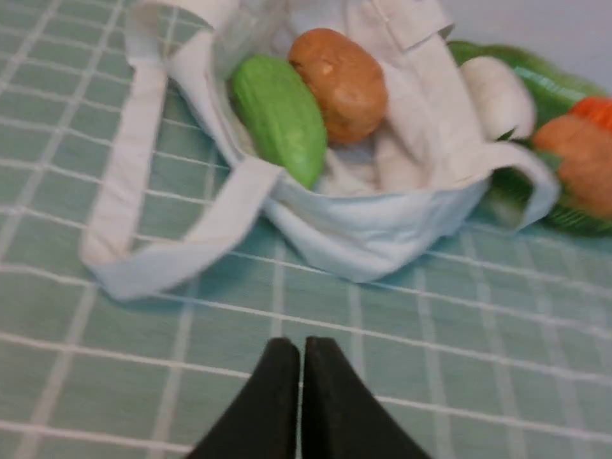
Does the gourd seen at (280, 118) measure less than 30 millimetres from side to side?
No.

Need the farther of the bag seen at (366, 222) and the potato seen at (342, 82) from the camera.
The potato.

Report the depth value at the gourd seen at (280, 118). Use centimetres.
About 35.1 centimetres.

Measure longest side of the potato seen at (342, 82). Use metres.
About 0.086 metres.

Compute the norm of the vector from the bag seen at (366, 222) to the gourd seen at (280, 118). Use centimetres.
About 8.8 centimetres.

